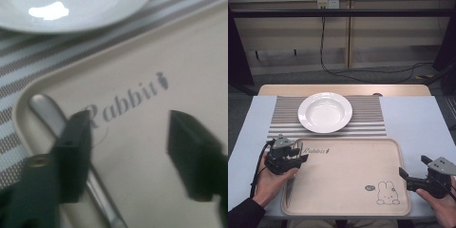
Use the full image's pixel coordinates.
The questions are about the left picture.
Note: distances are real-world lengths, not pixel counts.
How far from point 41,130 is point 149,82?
9.9 centimetres

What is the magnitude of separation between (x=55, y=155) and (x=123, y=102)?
10.1 cm

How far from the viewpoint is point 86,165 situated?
8.7 cm

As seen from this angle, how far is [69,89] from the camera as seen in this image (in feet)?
0.551

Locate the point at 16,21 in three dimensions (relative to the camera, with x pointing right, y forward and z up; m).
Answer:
(-0.084, 0.175, 0.080)

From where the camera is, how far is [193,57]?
0.673 ft

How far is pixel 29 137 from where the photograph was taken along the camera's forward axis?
5.53 inches

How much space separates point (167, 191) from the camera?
5.29 inches

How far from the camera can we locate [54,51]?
0.637 ft

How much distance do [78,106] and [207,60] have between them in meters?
0.137

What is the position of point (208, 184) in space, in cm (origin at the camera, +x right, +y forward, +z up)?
(3.5, 7.6, -2.6)

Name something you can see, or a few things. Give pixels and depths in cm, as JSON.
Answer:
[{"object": "metal utensil handle", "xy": [51, 114], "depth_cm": 15.4}]

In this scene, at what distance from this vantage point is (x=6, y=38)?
0.198 m

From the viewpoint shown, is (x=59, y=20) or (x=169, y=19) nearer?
(x=59, y=20)

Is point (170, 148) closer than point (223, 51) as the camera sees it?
Yes

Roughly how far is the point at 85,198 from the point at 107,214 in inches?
0.63

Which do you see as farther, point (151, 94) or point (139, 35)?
point (139, 35)

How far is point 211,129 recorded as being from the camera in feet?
0.533
